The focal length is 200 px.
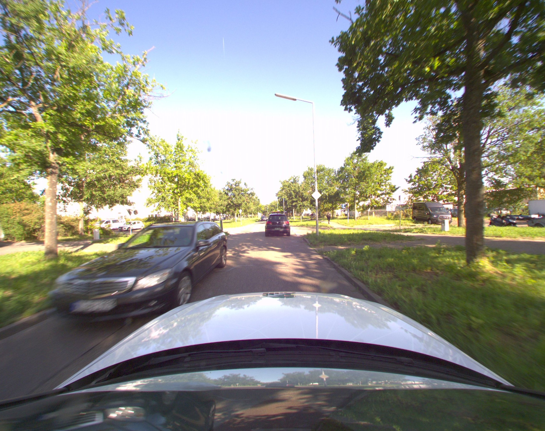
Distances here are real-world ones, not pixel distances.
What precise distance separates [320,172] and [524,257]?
48.9 m

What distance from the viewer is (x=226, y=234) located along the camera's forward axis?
6688mm

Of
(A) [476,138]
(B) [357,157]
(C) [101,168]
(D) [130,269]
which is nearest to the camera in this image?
(D) [130,269]

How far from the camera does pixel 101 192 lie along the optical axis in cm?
1845

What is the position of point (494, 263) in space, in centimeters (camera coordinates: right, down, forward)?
(471, 105, 441)

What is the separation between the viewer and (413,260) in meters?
5.08

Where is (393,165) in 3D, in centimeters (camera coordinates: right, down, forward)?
(1996, -816, 3463)

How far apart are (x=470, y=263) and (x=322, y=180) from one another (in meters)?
47.9

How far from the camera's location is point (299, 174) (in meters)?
45.7

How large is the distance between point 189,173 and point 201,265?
529 inches

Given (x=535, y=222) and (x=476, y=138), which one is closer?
(x=476, y=138)

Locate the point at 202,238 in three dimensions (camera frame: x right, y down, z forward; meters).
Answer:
(-2.09, 0.67, 5.77)

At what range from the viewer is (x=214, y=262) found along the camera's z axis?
5.15 meters

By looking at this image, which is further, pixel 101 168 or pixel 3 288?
pixel 101 168

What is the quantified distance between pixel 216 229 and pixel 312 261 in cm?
328

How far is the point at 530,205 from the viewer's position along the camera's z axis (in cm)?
2529

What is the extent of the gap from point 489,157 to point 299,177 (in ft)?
116

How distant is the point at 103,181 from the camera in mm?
17206

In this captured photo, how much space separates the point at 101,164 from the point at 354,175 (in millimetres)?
27473

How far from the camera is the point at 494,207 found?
29.5m

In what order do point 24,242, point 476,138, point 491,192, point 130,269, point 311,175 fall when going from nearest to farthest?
1. point 130,269
2. point 476,138
3. point 24,242
4. point 491,192
5. point 311,175

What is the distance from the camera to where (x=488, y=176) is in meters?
11.0

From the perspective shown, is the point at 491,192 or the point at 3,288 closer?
the point at 3,288
